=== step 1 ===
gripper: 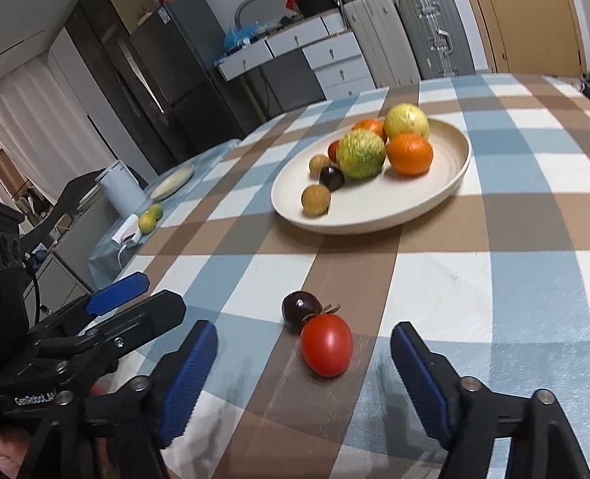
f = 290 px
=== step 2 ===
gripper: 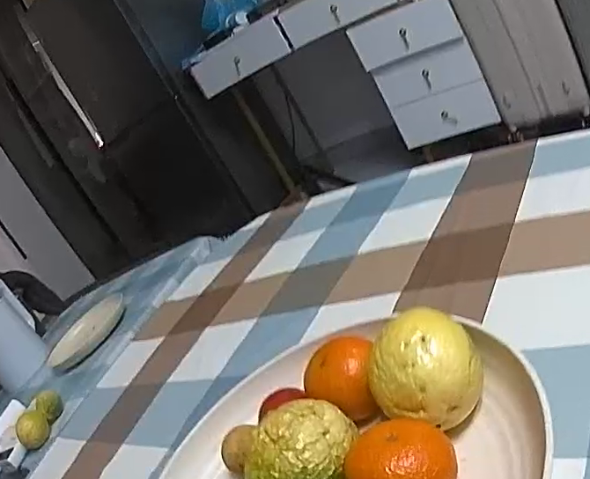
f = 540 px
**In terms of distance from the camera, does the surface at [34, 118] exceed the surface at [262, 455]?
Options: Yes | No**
Yes

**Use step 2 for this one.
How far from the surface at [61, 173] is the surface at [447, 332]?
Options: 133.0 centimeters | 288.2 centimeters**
288.2 centimeters

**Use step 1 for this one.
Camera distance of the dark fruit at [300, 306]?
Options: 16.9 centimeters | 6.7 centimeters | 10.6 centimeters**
16.9 centimeters

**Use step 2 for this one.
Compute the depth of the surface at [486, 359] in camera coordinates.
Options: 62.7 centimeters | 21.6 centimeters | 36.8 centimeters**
21.6 centimeters

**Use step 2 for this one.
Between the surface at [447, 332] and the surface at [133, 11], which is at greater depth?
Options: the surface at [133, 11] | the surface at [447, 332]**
the surface at [133, 11]

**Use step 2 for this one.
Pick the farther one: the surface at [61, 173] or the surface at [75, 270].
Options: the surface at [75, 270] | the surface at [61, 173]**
the surface at [75, 270]

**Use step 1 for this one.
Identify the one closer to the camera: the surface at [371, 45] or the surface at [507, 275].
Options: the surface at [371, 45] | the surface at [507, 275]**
the surface at [507, 275]

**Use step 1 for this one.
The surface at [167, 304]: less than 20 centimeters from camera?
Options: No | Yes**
Yes

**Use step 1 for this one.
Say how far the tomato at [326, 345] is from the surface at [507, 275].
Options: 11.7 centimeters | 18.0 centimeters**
11.7 centimeters

